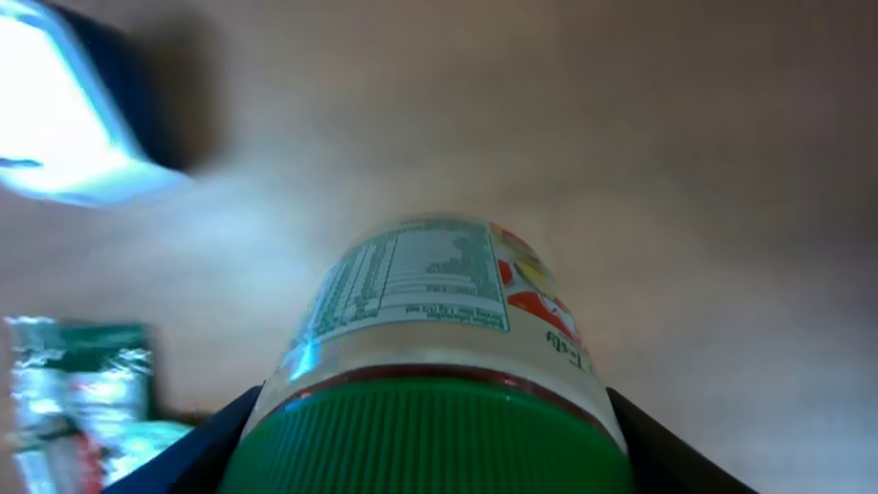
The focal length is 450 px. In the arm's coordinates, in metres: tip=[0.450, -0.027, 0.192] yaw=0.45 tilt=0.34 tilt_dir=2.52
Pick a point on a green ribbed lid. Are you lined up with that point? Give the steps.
Green ribbed lid: at (413, 434)
Going straight down, the gripper lands at: (488, 259)
Gap right in the image ~ 0.005 m (measured parallel to the ground, though from here the point appears left of the landing spot)
Gap up in the image ~ 0.017 m (measured parallel to the ground, though from here the point appears below the landing spot)
Image right, in the arm's axes = (cos(yaw), sin(yaw)) = (cos(0.45), sin(0.45)) = (0.900, 0.435)
Image up, in the arm's axes = (-sin(yaw), cos(yaw)) = (-0.435, 0.900)
Move = gap right * image right + gap up * image up = 0.005 * (0.900, 0.435) + 0.017 * (-0.435, 0.900) = (-0.003, 0.017) m
New position = tip + move = (0.450, -0.027) + (-0.003, 0.017) = (0.447, -0.010) m
Distance to move = sqrt((-0.003)**2 + 0.017**2) = 0.017 m
Lined up (within 0.02 m)? 0.017 < 0.02, so yes
